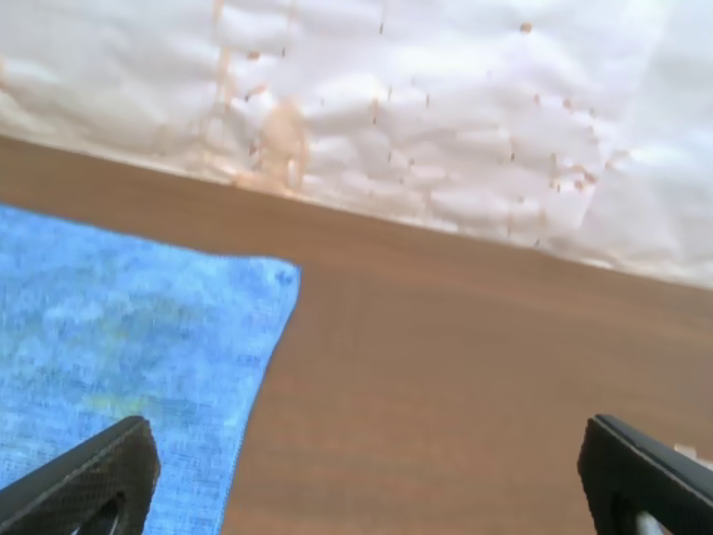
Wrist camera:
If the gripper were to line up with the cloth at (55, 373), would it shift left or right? Going by the photo, left.
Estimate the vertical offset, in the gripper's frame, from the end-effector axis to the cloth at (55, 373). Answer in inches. The gripper should go 4.8 in down.
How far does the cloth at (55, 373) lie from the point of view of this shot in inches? I'd estimate 12.0 in.
